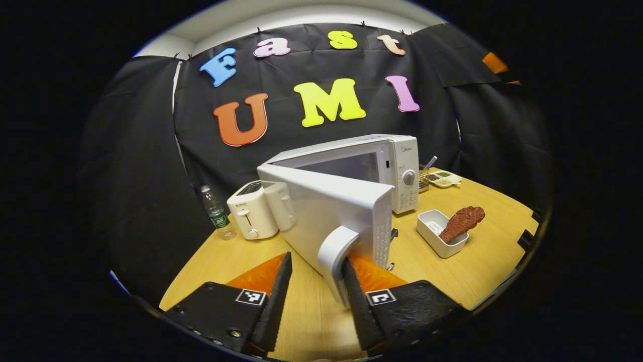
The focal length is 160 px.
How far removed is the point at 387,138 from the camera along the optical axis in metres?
0.371

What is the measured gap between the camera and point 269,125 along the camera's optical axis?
2.331 ft

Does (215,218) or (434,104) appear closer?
(215,218)

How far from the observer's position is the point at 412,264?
24.1cm

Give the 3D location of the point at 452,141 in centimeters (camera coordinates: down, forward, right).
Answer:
(-32.7, 78.3, 90.8)

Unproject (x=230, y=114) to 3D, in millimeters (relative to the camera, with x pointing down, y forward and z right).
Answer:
(-402, 656, -460)

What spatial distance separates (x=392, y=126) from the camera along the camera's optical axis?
77.0cm

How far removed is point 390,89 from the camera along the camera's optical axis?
70.6 centimetres

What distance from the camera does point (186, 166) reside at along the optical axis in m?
0.628

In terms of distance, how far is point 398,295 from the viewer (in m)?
0.059

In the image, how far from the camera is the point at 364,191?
0.398 ft

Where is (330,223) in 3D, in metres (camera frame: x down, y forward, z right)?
(0.045, 0.154, 0.010)

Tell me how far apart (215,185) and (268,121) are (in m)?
0.470

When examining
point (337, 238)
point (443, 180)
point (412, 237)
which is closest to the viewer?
point (337, 238)

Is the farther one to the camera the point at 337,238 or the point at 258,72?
the point at 258,72

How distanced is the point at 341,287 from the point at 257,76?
980 millimetres

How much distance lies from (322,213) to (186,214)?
83.4 centimetres

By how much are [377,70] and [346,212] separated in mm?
1004

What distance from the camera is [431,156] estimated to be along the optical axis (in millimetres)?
819

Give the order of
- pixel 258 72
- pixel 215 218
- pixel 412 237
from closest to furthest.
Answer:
1. pixel 412 237
2. pixel 215 218
3. pixel 258 72

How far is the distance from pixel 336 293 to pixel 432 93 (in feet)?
3.987

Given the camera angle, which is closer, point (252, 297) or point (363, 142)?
point (252, 297)

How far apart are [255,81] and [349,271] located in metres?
0.945
